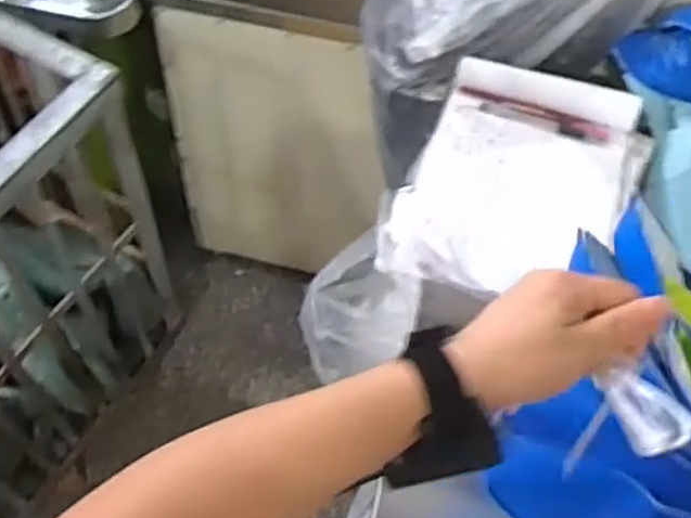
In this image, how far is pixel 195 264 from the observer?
1768 millimetres

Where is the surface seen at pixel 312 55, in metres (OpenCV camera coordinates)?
(-0.053, -0.312, 1.242)

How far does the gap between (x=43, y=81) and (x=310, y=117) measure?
462mm

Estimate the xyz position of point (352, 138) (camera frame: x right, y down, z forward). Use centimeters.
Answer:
(0.8, -20.9, 140.0)

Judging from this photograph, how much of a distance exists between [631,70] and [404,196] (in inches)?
11.74

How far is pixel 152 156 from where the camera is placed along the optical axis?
157.8cm

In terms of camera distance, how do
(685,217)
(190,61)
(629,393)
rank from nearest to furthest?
(629,393)
(685,217)
(190,61)

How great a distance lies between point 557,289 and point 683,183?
525 mm

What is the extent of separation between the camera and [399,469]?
444mm

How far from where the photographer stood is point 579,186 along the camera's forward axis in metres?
0.827

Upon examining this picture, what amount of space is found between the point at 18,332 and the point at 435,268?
65.6cm

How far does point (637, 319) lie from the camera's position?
405mm

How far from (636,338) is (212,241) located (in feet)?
4.472

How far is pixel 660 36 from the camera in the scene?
34.67 inches

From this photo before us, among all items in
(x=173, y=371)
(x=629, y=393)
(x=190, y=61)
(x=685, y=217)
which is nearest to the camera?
(x=629, y=393)

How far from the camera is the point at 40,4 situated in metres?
1.199

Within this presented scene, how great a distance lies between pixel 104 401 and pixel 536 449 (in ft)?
2.872

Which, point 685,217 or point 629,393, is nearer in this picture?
point 629,393

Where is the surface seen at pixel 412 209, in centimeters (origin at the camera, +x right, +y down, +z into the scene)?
(6.5, -4.8, 80.3)

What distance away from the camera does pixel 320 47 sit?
123.2cm

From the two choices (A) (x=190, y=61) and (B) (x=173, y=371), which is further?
(B) (x=173, y=371)

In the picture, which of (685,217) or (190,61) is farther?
(190,61)

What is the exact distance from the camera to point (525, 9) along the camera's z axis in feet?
2.857
